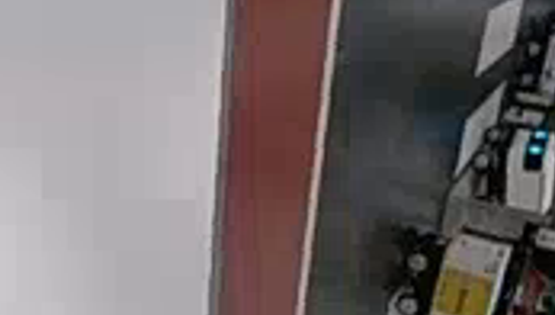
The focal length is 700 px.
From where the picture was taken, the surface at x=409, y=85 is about 14 ft away.
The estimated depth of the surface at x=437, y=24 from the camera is 16 ft.
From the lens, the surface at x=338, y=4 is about 10 ft away.
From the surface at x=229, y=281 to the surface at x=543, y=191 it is 17 ft.
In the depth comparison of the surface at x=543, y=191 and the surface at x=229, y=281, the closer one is the surface at x=229, y=281.
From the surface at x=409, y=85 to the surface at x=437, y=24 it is 2 ft.
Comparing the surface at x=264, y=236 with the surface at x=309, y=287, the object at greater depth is the surface at x=309, y=287.
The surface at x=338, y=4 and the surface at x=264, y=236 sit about 3 ft from each other.
